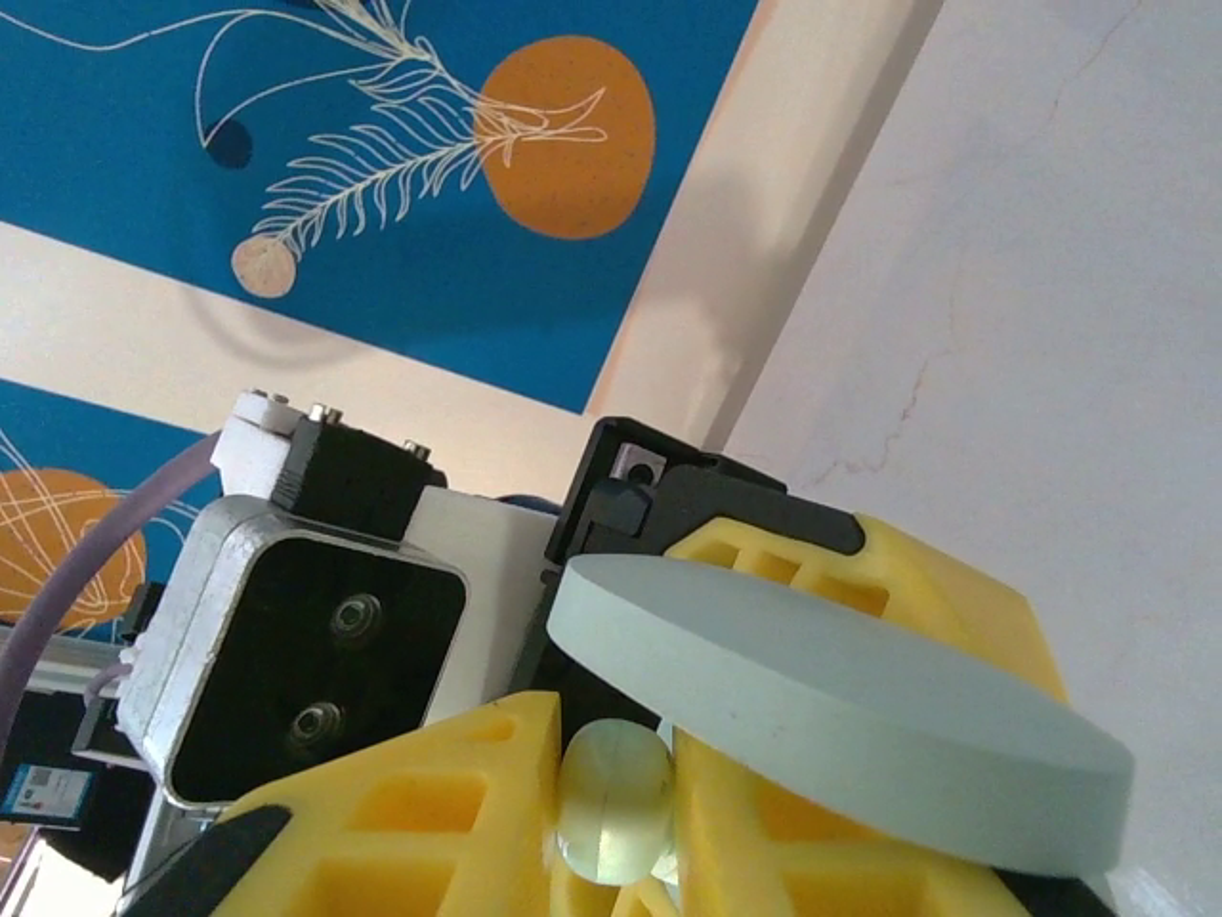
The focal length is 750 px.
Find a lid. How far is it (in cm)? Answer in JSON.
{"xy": [881, 725], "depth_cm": 5.7}
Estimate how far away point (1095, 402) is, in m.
0.398
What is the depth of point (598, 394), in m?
0.736
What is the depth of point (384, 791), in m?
0.069
